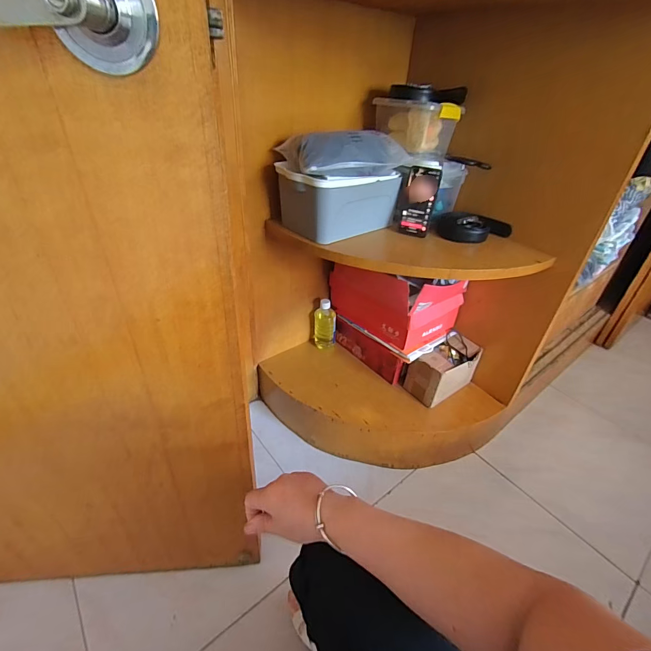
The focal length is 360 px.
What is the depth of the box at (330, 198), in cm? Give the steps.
Edge pixels: (278, 195), (394, 207)
Actual span ≈ 27.3 cm
Span in pixels = √((394 - 278)² + (207 - 195)²) = 117 px
Distance = focal length × actual span / span in pixels = 360 × 27.3 / 117 = 84.0 cm
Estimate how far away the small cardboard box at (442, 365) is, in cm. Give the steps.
Edge pixels: (410, 394), (477, 345)
Actual span ≈ 24.2 cm
Span in pixels = √((477 - 410)² + (394 - 345)²) = 83 px
Distance = focal length × actual span / span in pixels = 360 × 24.2 / 83 = 105.0 cm
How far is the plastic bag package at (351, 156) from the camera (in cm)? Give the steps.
Edge pixels: (280, 155), (406, 151)
Actual span ≈ 28.3 cm
Span in pixels = √((406 - 280)² + (155 - 151)²) = 126 px
Distance = focal length × actual span / span in pixels = 360 × 28.3 / 126 = 80.9 cm
